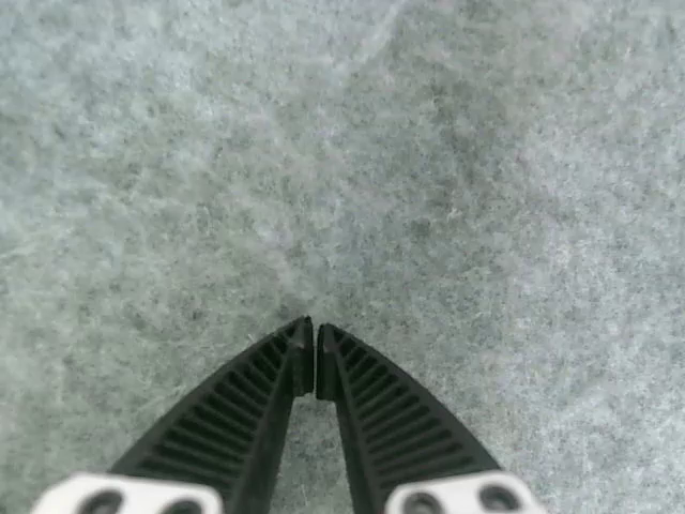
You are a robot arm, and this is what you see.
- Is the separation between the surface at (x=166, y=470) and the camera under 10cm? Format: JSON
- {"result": true}
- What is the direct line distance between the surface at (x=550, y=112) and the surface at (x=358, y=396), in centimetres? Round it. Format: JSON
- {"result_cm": 11}
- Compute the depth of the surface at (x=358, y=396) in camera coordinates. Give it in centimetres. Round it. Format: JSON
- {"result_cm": 10}
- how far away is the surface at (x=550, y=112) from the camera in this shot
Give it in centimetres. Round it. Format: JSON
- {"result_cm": 15}
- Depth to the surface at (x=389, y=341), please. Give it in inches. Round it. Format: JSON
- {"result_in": 5}
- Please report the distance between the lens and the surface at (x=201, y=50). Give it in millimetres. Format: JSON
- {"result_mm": 127}
